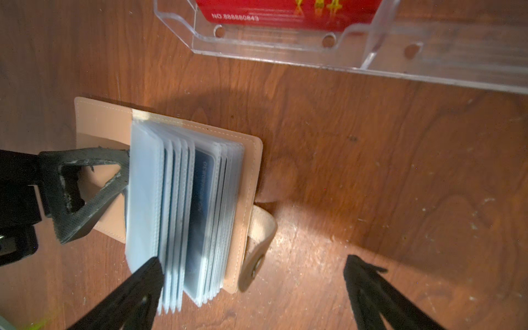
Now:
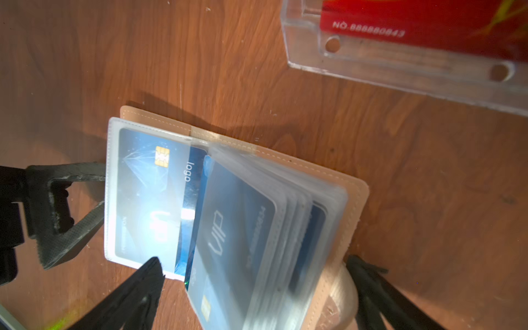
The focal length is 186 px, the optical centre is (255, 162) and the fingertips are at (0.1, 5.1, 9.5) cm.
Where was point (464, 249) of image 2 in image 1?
[331, 183]
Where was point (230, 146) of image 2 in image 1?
[158, 122]
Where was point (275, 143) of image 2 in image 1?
[192, 116]
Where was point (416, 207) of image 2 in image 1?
[295, 154]
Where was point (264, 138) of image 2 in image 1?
[183, 113]
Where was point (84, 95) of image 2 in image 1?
[43, 94]
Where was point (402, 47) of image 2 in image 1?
[265, 28]
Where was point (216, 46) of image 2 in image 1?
[139, 42]
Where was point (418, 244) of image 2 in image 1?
[301, 185]
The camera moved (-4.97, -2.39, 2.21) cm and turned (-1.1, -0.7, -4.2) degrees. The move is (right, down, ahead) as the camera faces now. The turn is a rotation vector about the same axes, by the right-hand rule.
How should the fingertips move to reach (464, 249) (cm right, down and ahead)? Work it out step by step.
In image 1: (331, 183)
Lens distortion: small
Without the rotation = (331, 183) rotated by (1.1, 0.7, 4.2) degrees = (332, 185)
Disparity in x = 332 - 464 = -132 px
Pixels from centre = 332 - 255 = 77 px
Depth = (focal length · move right - pixels from centre · move ahead) / disparity = (186 · (-4.97) - 77 · 2.21) / (-132) = (-924.42 - 170.17) / (-132) = -1094.59 / (-132) = 8.3 cm
Right of the camera ≈ 9.4 cm
Down from the camera ≈ 3.6 cm
From the fingertips = (right, down, depth) - fingertips = (9.4, 3.6, 8.3) - (0.1, 5.1, 9.5) = (9.3, -1.5, -1.2) cm
Between the fingers? no
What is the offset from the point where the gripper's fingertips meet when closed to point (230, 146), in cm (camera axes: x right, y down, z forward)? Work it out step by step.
In image 1: (158, 122)
Lens distortion: small
Without the rotation = (158, 122) rotated by (1.1, 0.7, 4.2) degrees = (164, 112)
Disparity in x = 164 - 230 = -66 px
Pixels from centre = 164 - 255 = -91 px
Depth = (focal length · move right - pixels from centre · move ahead) / disparity = (186 · (-4.97) - (-91) · 2.21) / (-66) = (-924.42 - (-201.11)) / (-66) = -723.31 / (-66) = 11.0 cm
Right of the camera = (x - centre x) · depth / focal length = (230 - 255) · 11.0 / 186 = -1.5 cm
Down from the camera = (y - centre y) · depth / focal length = (146 - 162) · 11.0 / 186 = -0.9 cm
From the fingertips = (right, down, depth) - fingertips = (-1.5, -0.9, 11.0) - (0.1, 5.1, 9.5) = (-1.6, -6.0, 1.5) cm
Between the fingers? no
